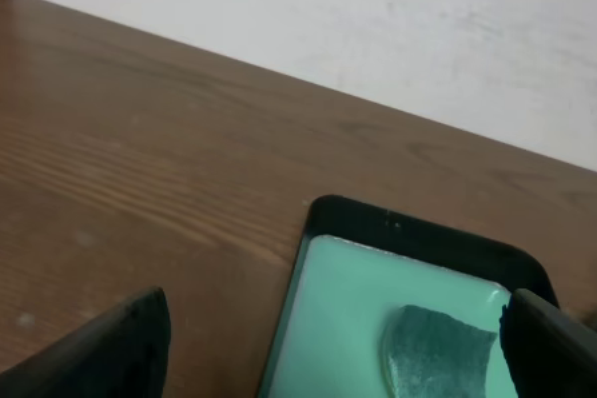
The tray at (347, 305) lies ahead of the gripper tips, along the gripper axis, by 152 mm.
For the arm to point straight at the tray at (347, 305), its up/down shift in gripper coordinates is 150 mm down.
